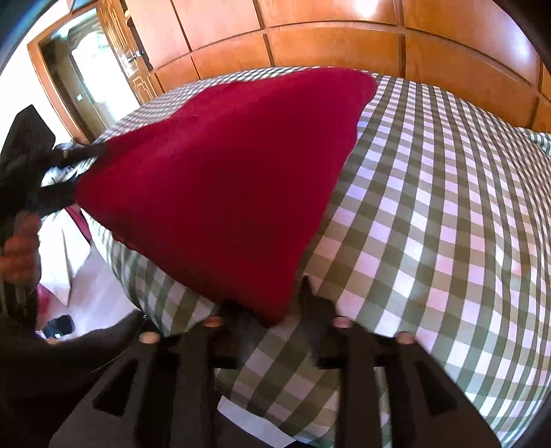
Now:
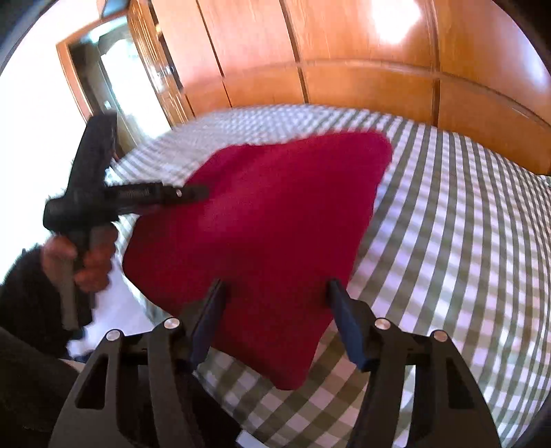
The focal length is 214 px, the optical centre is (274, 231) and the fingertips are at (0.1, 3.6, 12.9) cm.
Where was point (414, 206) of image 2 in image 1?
[399, 139]
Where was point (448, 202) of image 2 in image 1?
[435, 137]
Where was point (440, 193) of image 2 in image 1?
[424, 130]
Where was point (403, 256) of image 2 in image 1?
[395, 182]
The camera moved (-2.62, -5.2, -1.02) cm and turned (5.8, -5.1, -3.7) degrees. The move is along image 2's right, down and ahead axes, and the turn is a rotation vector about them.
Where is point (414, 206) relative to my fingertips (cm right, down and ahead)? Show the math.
In image 1: (399, 139)
Lens distortion: too large to triangulate
Estimated depth ≈ 20.5 cm
Right of the camera ≈ 16.0 cm
Down from the camera ≈ -2.9 cm
From the fingertips = (right, down, depth) - fingertips = (16.0, -2.9, 20.5) - (0.1, 3.6, 12.9) = (15.9, -6.5, 7.6) cm
Between the fingers? no
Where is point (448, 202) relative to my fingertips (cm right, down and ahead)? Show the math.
In image 1: (435, 137)
Lens distortion: too large to triangulate
Estimated depth ≈ 19.7 cm
Right of the camera ≈ 21.7 cm
Down from the camera ≈ -3.7 cm
From the fingertips = (right, down, depth) - fingertips = (21.7, -3.7, 19.7) - (0.1, 3.6, 12.9) = (21.6, -7.3, 6.8) cm
Between the fingers? no
